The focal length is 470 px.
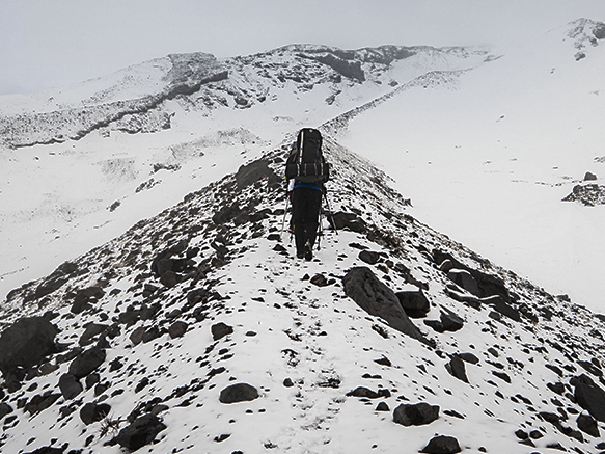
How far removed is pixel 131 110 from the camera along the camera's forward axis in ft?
215

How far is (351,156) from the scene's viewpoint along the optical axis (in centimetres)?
3177

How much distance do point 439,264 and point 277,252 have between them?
459 cm

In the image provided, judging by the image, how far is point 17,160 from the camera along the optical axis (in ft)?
146

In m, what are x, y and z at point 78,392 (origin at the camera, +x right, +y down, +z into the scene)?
(-3.58, 2.59, 7.94)

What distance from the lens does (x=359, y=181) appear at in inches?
859

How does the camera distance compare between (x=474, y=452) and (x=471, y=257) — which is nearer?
(x=474, y=452)

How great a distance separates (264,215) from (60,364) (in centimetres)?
601

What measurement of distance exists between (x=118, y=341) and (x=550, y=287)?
1782 centimetres

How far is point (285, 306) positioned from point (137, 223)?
15580 millimetres

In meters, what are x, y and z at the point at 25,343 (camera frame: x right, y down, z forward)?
(-5.48, 2.25, 9.76)

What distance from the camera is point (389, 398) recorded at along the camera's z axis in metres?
5.81

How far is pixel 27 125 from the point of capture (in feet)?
185

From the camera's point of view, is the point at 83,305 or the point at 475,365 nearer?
the point at 475,365

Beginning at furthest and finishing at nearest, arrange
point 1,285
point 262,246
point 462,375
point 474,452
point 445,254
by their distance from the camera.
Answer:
point 1,285 → point 445,254 → point 262,246 → point 462,375 → point 474,452

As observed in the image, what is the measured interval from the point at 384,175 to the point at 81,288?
969 inches

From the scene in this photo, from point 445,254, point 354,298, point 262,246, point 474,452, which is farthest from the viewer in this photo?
point 445,254

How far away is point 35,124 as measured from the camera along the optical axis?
57245 mm

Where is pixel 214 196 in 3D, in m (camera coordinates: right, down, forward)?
(-3.46, -1.28, 18.72)

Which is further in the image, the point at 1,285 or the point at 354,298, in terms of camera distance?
the point at 1,285

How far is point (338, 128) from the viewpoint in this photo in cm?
6054

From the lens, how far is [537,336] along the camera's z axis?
10.7 meters

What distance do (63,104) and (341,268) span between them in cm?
7788
